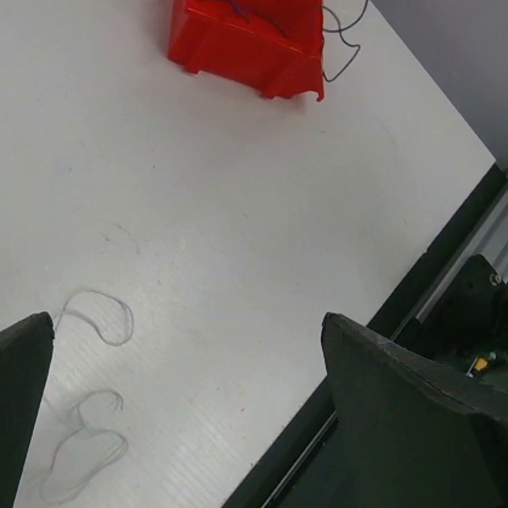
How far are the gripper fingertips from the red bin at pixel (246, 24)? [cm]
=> 36.9 centimeters from the fingertips.
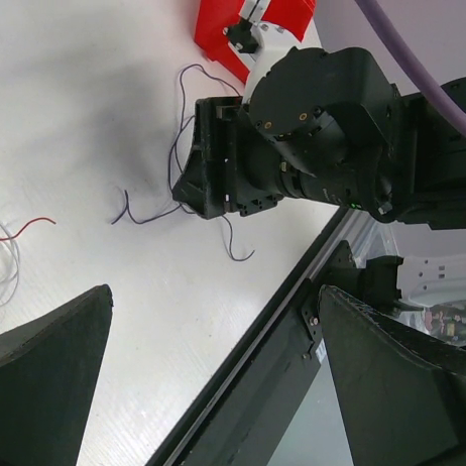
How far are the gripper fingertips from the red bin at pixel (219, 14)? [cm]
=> 40.0 centimeters from the fingertips.
